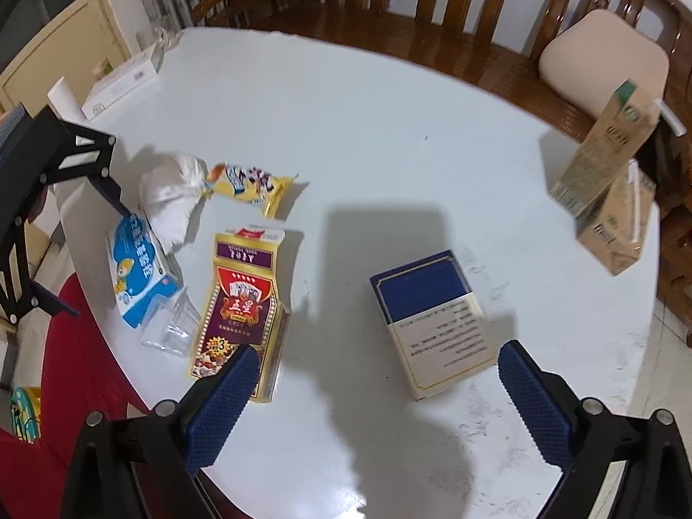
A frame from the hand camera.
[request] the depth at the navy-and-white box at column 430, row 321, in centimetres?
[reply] about 18.0 centimetres
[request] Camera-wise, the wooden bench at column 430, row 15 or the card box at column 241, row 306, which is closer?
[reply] the card box
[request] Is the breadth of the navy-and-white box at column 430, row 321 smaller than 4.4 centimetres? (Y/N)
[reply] N
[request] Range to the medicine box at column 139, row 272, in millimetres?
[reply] about 186 millimetres
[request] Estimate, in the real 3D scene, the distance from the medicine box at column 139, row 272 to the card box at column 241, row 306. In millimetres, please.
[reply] about 108 millimetres
